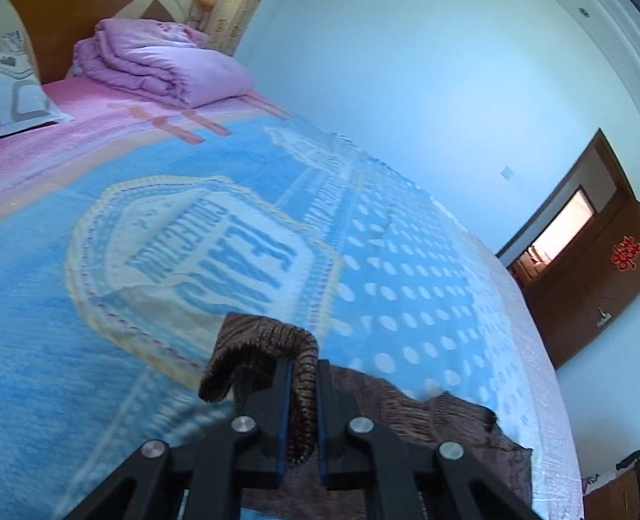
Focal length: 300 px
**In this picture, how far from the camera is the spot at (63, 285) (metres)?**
About 0.183 metres

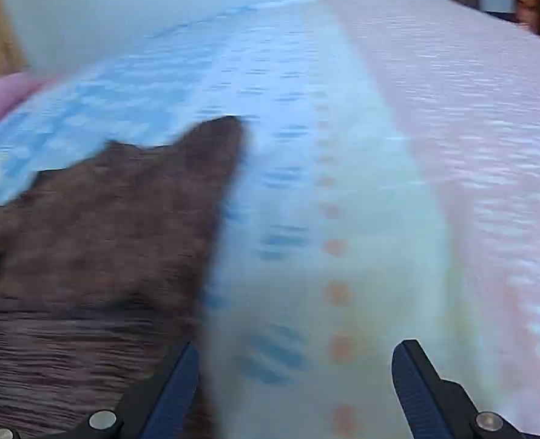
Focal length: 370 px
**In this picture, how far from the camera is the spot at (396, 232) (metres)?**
About 0.191 metres

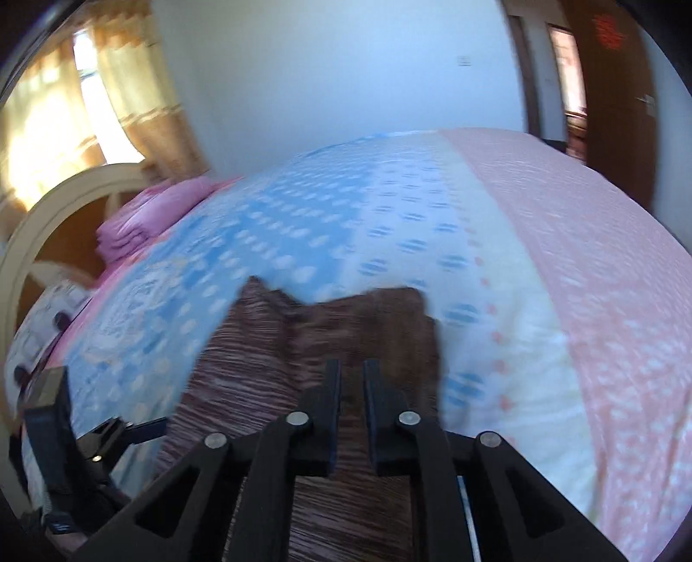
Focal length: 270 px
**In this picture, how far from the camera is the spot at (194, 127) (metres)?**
About 1.449 metres

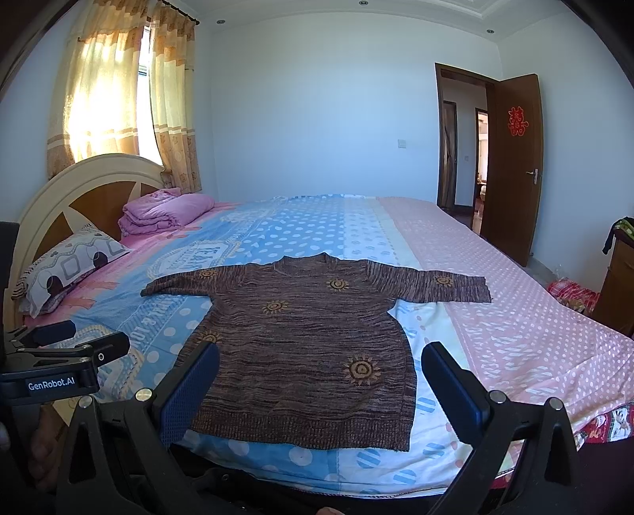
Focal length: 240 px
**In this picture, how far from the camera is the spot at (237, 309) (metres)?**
About 0.490 metres

